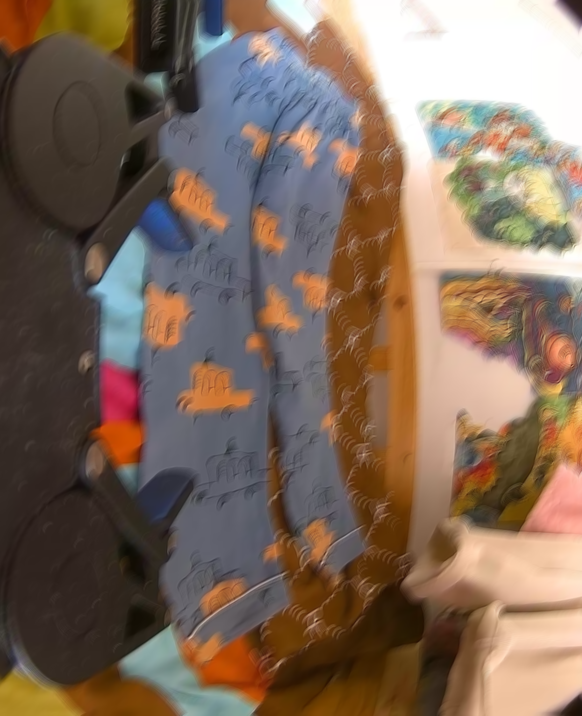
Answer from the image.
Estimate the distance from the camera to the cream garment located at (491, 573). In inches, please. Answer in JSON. {"value_in": 10.8}
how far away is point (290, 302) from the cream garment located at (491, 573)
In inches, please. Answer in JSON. {"value_in": 16.6}
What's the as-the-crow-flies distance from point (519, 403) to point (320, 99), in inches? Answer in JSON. {"value_in": 25.9}
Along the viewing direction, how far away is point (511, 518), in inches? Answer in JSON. {"value_in": 20.4}
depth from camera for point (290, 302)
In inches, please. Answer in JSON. {"value_in": 15.9}
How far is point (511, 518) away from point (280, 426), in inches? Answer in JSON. {"value_in": 23.0}
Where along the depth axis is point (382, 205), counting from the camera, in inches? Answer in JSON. {"value_in": 20.8}
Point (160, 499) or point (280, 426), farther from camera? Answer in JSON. {"value": "point (280, 426)"}
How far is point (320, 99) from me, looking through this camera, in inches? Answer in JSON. {"value_in": 13.5}
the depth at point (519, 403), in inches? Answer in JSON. {"value_in": 21.7}
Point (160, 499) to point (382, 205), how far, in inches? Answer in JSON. {"value_in": 23.1}
